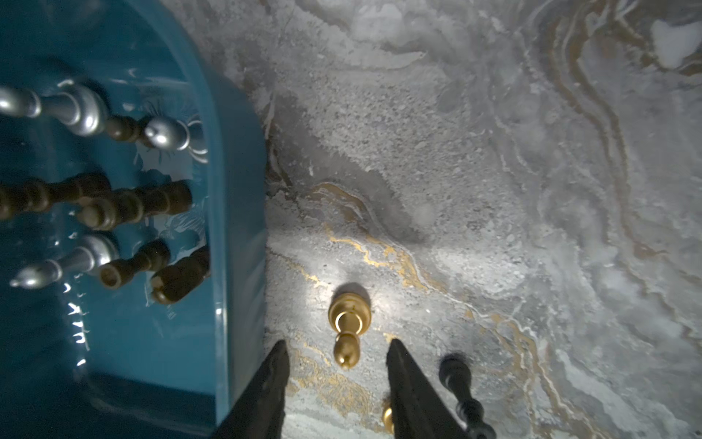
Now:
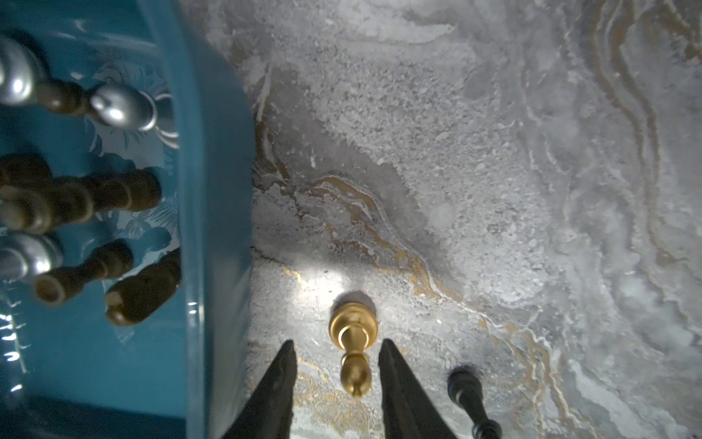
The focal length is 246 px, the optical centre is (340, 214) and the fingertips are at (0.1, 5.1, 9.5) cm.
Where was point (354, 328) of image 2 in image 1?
[349, 313]
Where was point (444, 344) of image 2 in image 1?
[434, 332]
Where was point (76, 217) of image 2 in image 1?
[131, 218]
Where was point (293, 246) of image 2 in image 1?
[296, 243]
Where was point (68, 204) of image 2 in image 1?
[127, 207]
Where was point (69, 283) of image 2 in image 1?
[124, 272]
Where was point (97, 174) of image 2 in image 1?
[143, 186]
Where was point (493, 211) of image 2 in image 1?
[471, 210]
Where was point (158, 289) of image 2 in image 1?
[189, 277]
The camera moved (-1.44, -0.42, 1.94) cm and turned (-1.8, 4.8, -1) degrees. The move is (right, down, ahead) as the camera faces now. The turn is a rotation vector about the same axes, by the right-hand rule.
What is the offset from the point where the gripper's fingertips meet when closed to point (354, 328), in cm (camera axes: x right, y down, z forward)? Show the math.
Same point in image 1: (349, 313)
Lens distortion: small
Corrected for the turn = (349, 313) rotated by (1.8, -4.8, 1) degrees = (327, 304)
Disparity in x = 327 - 354 = -27 px
Pixels from centre = 327 - 340 = -13 px
Depth = (focal length * move right - pixels from centre * move ahead) / disparity = (246 * (-1.44) - (-13) * 1.94) / (-27) = (-354.24 - (-25.22)) / (-27) = -329.02 / (-27) = 12.2 cm
Right of the camera ~ 0.7 cm
Down from the camera ~ 5.2 cm
Offset = (right, down, depth) - fingertips = (0.7, 5.2, 12.2) - (0.1, 5.1, 9.5) = (0.6, 0.1, 2.7) cm
Between the fingers? no
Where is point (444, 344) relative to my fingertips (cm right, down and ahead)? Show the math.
Same point in image 1: (434, 332)
Lens distortion: small
Corrected for the turn = (434, 332) rotated by (1.8, -4.8, 1) degrees = (408, 321)
Disparity in x = 408 - 444 = -36 px
Pixels from centre = 408 - 340 = 68 px
Depth = (focal length * move right - pixels from centre * move ahead) / disparity = (246 * (-1.44) - 68 * 1.94) / (-36) = (-354.24 - 131.92) / (-36) = -486.16 / (-36) = 13.5 cm
Right of the camera ~ 5.8 cm
Down from the camera ~ 6.7 cm
Offset = (right, down, depth) - fingertips = (5.8, 6.7, 13.5) - (0.1, 5.1, 9.5) = (5.7, 1.6, 4.0) cm
Between the fingers? no
